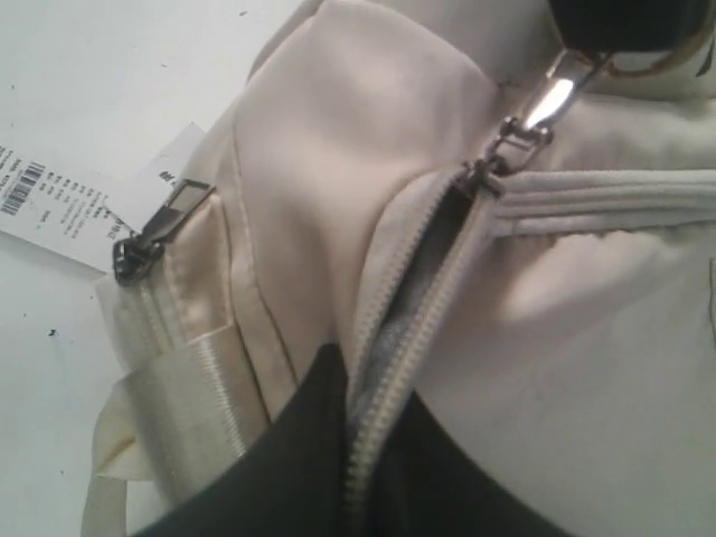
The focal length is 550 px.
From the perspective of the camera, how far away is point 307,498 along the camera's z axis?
65 millimetres

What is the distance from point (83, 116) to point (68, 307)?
0.340ft

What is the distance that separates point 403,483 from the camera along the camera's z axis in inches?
2.77

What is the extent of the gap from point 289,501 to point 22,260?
0.879 feet

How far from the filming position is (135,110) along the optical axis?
0.307m

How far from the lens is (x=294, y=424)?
0.277ft

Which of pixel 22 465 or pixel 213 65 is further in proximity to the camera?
pixel 213 65

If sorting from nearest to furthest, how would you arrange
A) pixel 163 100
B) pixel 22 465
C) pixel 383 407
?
pixel 383 407 < pixel 22 465 < pixel 163 100

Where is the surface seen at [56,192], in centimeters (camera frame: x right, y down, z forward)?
(-15.6, -2.7, 28.9)

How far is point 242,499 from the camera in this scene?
2.54 inches

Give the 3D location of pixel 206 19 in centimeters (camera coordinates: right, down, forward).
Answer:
(-8.9, -13.3, 32.8)

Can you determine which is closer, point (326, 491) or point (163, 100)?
point (326, 491)

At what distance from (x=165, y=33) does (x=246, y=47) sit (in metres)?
0.047

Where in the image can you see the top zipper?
(386, 369)

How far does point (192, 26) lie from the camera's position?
0.325 m

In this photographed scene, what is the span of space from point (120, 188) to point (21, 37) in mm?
104

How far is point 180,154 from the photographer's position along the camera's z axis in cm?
30.5

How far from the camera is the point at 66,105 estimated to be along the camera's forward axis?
0.990 feet
